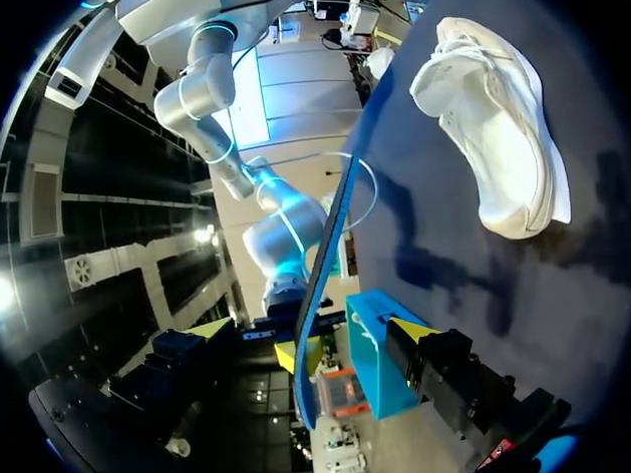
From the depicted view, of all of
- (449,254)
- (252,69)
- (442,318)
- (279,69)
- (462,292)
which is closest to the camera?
(462,292)

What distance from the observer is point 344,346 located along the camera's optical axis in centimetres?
540.5

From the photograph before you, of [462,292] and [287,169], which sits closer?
[462,292]

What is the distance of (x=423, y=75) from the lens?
0.371 feet

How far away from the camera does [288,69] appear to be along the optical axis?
1934 mm

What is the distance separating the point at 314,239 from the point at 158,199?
5671 mm

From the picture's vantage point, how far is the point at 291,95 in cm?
199.8

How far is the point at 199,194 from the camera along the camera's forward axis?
5933 mm

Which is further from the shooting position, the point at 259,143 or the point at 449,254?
the point at 259,143

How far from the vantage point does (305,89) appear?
2.01m

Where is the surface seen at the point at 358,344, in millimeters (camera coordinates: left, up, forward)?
(-172, -424, 749)

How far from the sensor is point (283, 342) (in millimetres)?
205

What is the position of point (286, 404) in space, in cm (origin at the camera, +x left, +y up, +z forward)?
(97.5, -575.1, 554.7)

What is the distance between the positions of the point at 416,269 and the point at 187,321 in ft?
21.07

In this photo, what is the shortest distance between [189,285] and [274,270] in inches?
246.38

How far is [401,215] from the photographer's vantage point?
523mm

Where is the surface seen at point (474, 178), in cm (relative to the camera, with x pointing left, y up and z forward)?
(-24.2, 8.9, 24.9)

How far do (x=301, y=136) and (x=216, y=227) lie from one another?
5.42 m

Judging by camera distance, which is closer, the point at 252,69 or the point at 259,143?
the point at 252,69

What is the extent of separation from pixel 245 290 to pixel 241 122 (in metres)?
1.92

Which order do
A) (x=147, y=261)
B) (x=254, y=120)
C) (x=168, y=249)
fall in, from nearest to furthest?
(x=254, y=120)
(x=147, y=261)
(x=168, y=249)

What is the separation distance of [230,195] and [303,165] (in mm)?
856

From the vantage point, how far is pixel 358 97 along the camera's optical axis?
208.9cm
